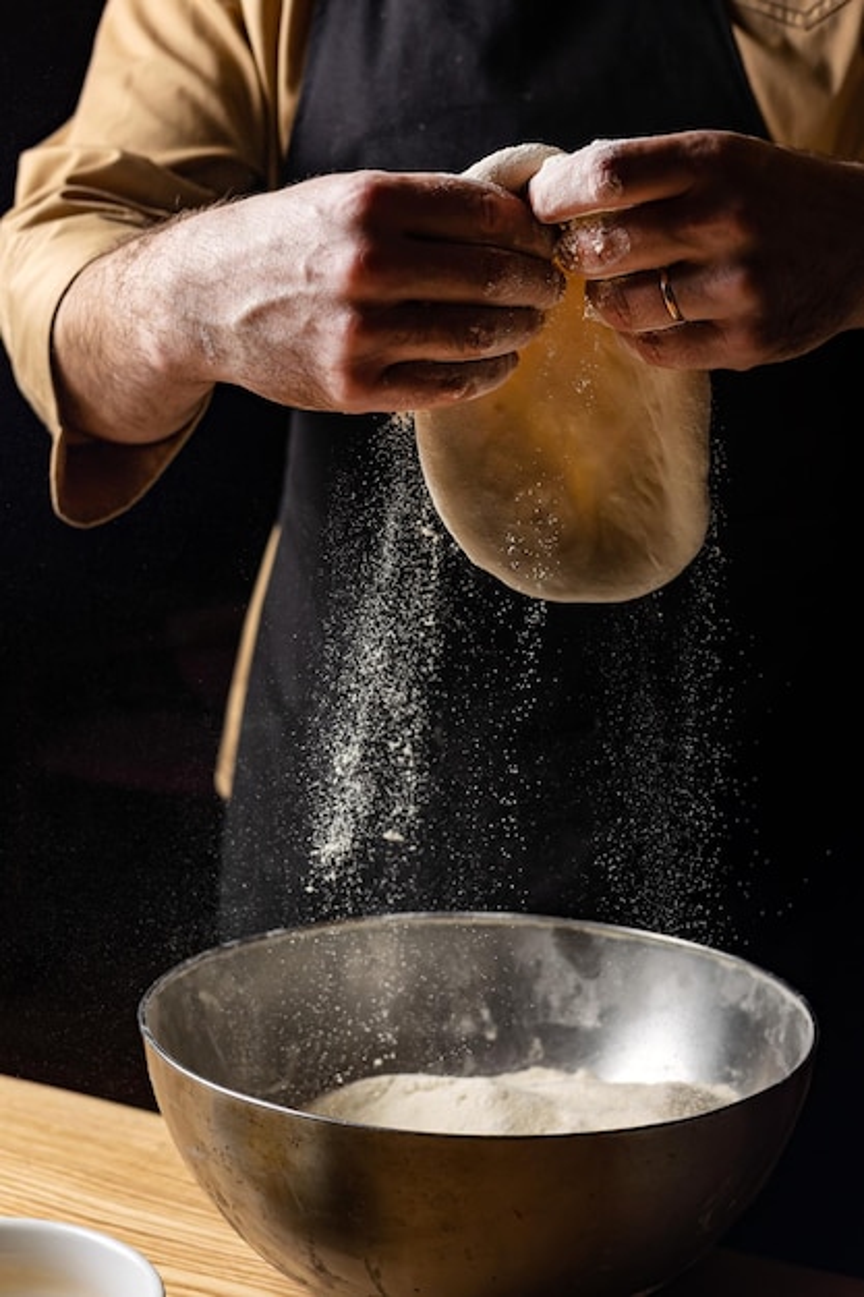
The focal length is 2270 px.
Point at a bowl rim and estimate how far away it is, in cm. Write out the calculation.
Location: (479, 923)
Endpoints: (144, 1003), (815, 1016)
Apparent size = sqrt((815 - 144)^2 + (1016 - 1003)^2) = 671 px
Real size: about 27.7 cm
Distance from the camera = focal length * real size / apparent size = 2270 * 27.7 / 671 = 93.7 cm
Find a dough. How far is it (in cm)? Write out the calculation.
Location: (572, 456)
Endpoints: (506, 150), (606, 601)
Apparent size = sqrt((606 - 506)^2 + (601 - 150)^2) = 462 px
Real size: about 20.5 cm
Distance from the camera = focal length * real size / apparent size = 2270 * 20.5 / 462 = 100.7 cm
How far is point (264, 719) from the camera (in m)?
1.218
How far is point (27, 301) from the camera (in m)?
1.128
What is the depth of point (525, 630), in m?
1.122
